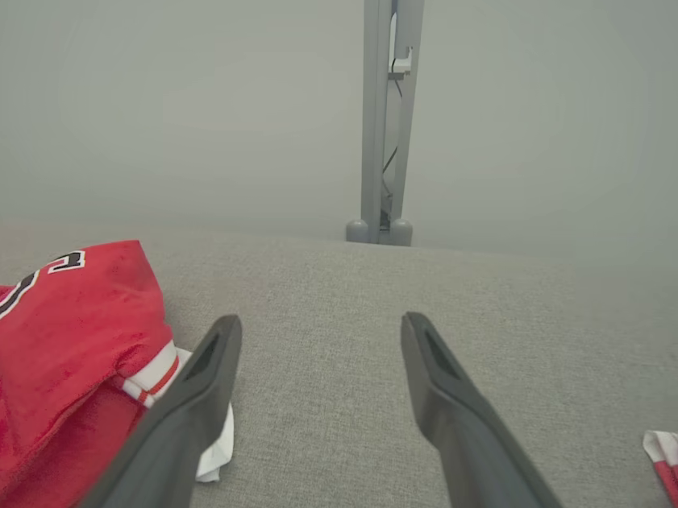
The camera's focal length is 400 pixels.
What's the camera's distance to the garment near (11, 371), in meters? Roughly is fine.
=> 0.16
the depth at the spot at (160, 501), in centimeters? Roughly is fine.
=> 6
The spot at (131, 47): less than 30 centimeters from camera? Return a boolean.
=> false
